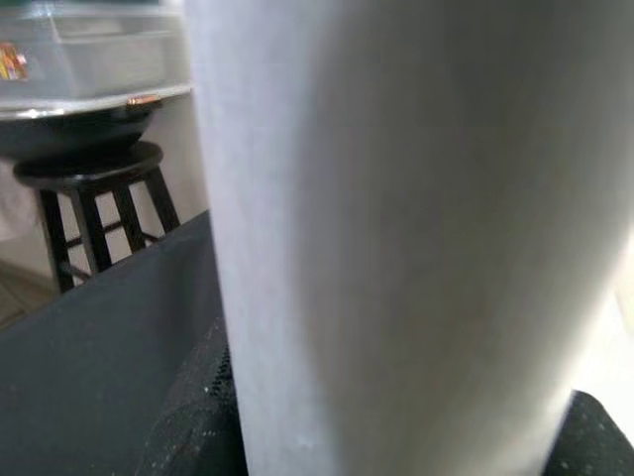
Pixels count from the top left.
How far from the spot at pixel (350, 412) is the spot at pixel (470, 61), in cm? ~5.1 cm
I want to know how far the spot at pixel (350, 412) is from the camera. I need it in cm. ~6.2 cm
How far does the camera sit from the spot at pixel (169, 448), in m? ~0.058 m
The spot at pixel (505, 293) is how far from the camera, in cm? ~5.4 cm
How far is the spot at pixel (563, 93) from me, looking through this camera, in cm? ~4.2 cm
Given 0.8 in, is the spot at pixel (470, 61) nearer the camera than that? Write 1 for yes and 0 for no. 0
